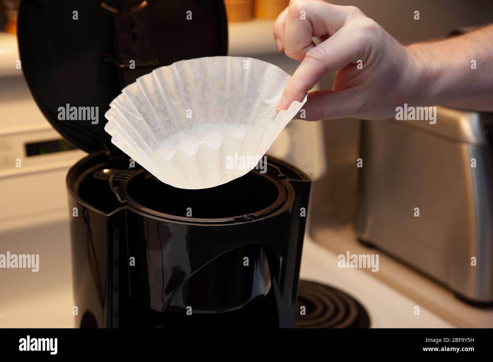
The depth of the white paper coffee filter @ (200,119) is 29.0 in.
The estimated length of the white paper coffee filter @ (200,119) is 6.7 in.
The actual distance between the white paper coffee filter @ (200,119) and the black plastic housing @ (185,248) is close to 5.4 in.
